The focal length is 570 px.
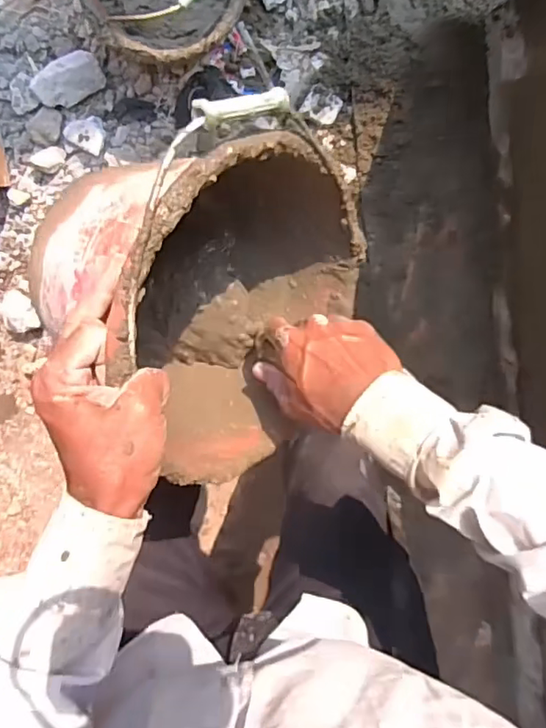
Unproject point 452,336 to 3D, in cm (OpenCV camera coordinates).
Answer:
(39.0, -6.6, 126.4)

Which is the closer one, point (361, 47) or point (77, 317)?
point (77, 317)

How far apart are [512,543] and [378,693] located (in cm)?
12.1

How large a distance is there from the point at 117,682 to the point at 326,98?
1.028m

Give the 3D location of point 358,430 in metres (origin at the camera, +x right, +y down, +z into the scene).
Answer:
(0.061, 0.046, 0.417)

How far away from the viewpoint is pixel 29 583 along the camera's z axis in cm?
33.4

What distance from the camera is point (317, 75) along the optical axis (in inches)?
42.80

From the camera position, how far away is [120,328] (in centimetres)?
34.6

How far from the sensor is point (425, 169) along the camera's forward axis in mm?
1142

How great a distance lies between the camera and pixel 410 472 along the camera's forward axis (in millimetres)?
398

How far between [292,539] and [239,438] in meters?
0.250

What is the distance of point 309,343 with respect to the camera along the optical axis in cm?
45.8

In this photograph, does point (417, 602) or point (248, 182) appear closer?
point (248, 182)

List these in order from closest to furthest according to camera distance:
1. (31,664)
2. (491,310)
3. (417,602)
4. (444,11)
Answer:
1. (31,664)
2. (417,602)
3. (444,11)
4. (491,310)

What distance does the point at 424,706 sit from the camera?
32.4 cm

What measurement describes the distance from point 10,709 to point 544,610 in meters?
0.325

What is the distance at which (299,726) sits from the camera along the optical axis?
12.18 inches

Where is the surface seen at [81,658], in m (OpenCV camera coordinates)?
(-0.113, 0.172, 0.343)

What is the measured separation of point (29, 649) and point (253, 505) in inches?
42.20

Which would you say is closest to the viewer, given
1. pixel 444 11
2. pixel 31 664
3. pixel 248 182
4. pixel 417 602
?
pixel 31 664

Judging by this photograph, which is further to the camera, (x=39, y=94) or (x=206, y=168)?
(x=39, y=94)

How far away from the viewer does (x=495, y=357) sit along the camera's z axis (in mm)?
1251

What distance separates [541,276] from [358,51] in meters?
0.545
